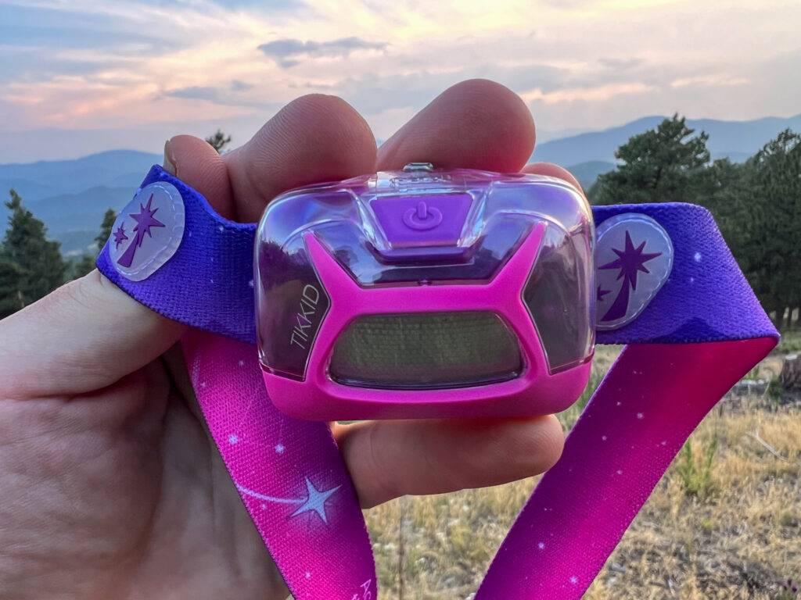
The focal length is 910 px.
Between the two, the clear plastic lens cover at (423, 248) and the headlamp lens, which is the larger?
the clear plastic lens cover
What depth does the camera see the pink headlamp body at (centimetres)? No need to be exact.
15 centimetres
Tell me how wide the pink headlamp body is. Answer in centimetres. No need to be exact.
6 centimetres
